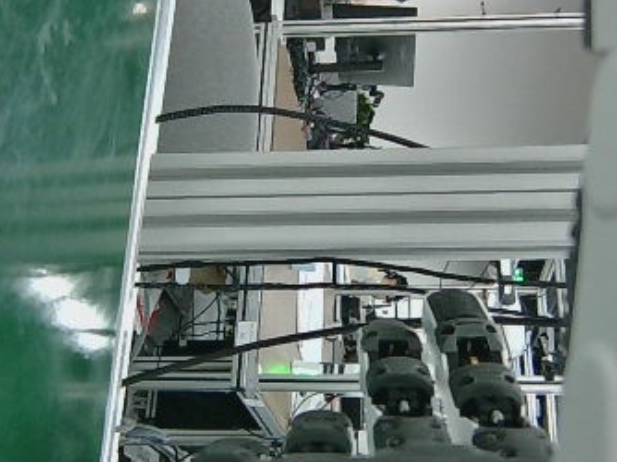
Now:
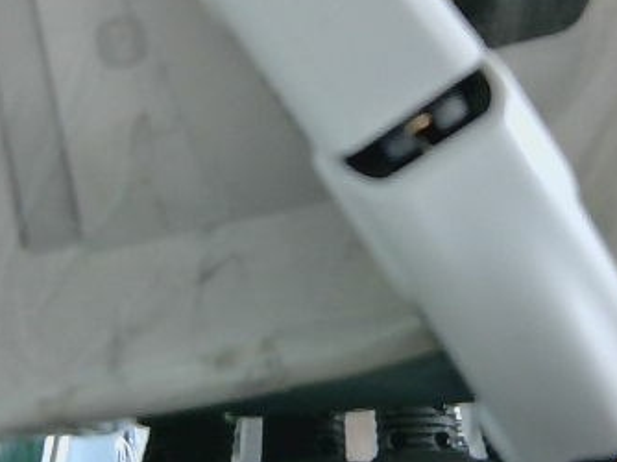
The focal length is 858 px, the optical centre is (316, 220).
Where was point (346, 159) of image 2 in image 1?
moved
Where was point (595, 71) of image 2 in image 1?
out of view
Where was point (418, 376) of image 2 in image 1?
on the gripper
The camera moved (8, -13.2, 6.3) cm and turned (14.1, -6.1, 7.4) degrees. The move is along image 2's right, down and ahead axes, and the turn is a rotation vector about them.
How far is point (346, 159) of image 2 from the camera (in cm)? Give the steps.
In image 1: it moved, so can't triangulate
Estimated depth: about 8.1 cm
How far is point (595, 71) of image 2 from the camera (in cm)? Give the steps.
In image 1: out of view, so can't triangulate
Estimated depth: about 9.9 cm
